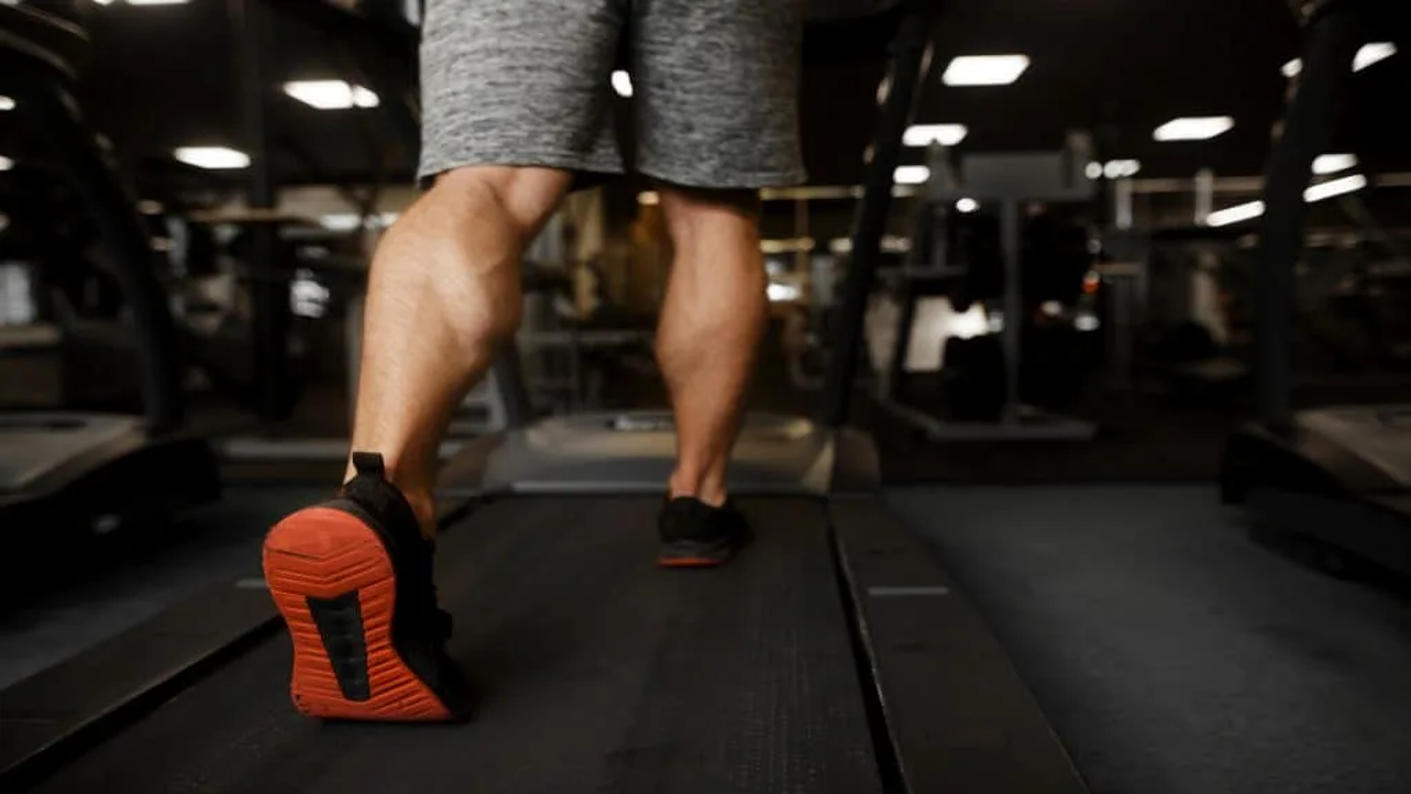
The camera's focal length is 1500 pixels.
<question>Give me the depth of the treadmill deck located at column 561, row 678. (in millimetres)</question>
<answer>~1311 millimetres</answer>
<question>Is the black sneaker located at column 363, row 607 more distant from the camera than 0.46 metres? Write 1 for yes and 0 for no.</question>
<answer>1</answer>
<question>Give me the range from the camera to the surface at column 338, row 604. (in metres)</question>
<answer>~1.142 metres</answer>
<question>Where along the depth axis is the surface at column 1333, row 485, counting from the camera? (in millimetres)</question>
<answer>~1921 millimetres</answer>
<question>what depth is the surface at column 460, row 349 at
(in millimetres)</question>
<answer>~1276 millimetres</answer>
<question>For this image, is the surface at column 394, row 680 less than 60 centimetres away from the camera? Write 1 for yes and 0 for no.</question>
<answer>0</answer>
